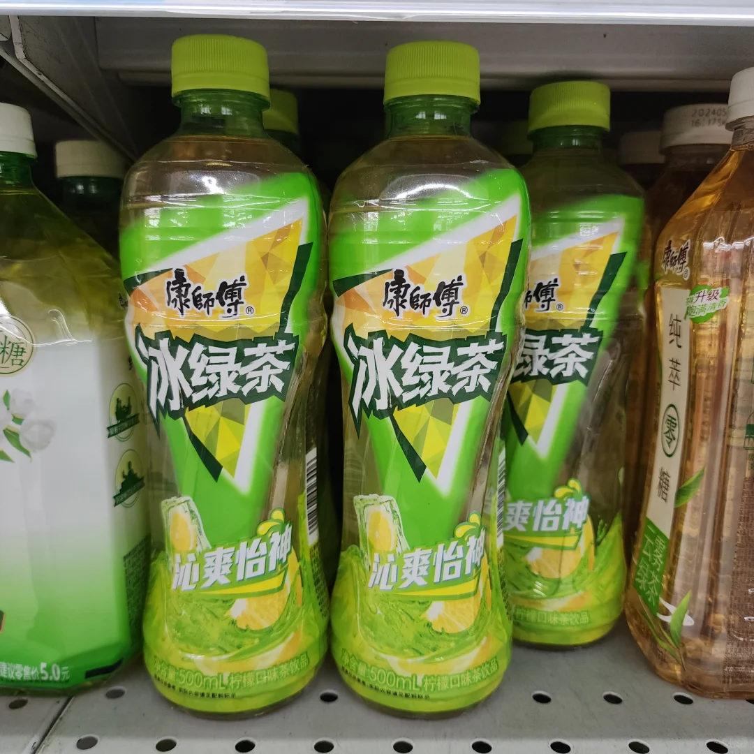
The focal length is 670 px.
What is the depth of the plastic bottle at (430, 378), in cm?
23.5
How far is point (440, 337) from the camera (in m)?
0.201
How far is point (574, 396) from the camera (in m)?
0.245
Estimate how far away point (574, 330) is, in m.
0.245
